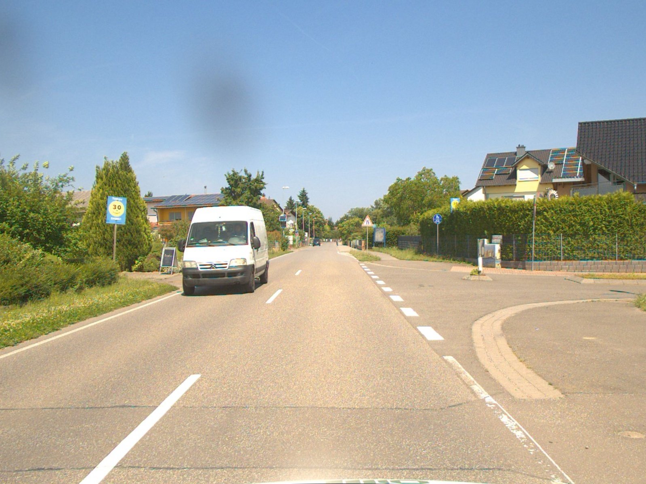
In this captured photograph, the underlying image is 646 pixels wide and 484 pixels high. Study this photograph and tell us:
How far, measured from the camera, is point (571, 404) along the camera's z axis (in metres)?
5.77

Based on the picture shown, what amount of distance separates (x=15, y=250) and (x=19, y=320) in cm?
467

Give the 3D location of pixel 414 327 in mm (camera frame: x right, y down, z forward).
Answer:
(1555, 1394, 11078)

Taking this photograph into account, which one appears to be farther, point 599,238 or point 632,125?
point 632,125

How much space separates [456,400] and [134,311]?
32.6 feet

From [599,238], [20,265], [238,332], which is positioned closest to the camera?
[238,332]

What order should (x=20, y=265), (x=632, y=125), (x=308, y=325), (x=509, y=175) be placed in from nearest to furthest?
(x=308, y=325) → (x=20, y=265) → (x=632, y=125) → (x=509, y=175)

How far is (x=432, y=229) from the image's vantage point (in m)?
47.3

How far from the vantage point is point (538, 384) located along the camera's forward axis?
263 inches

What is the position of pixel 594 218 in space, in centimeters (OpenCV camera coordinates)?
(1282, -108, 3036)

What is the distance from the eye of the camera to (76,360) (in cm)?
855

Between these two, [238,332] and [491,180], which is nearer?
[238,332]

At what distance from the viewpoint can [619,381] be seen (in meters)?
6.73

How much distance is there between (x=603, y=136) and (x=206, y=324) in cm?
3422

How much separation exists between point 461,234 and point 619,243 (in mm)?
9726

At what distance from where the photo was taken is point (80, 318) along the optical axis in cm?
1294

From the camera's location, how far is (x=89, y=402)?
622 cm

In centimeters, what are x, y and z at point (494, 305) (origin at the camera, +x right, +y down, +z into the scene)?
(391, 140, 1477)

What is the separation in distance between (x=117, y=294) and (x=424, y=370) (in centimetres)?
1146

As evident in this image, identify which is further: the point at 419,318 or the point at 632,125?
the point at 632,125

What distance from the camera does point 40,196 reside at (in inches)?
729

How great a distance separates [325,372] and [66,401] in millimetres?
2685

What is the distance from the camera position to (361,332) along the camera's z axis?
34.6 feet
